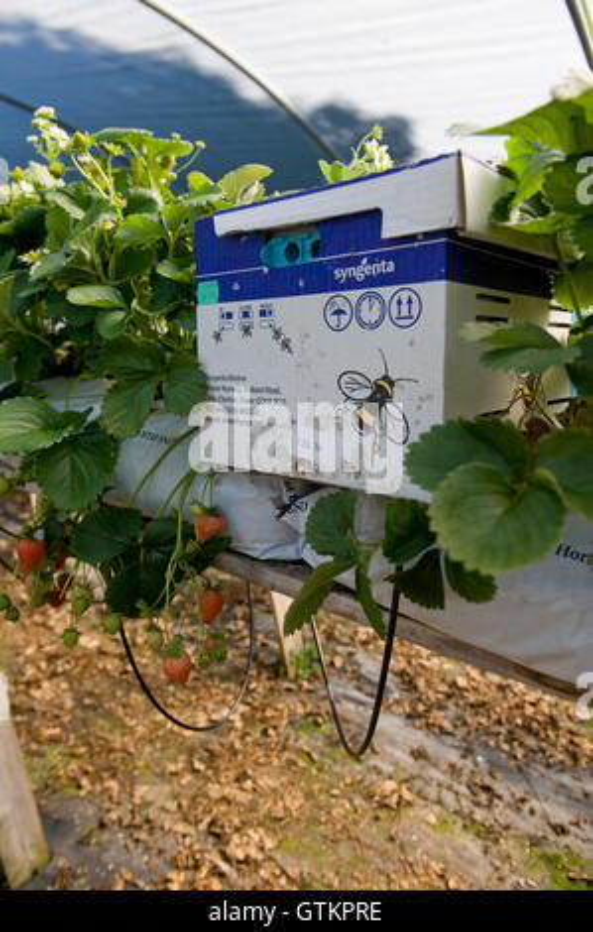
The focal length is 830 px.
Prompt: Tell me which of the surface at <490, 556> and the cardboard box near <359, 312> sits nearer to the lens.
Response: the surface at <490, 556>

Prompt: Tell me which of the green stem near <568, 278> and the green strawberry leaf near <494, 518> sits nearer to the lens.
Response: the green strawberry leaf

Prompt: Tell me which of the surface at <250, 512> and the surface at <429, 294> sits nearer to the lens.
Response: the surface at <429, 294>

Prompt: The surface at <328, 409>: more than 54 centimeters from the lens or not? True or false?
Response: true

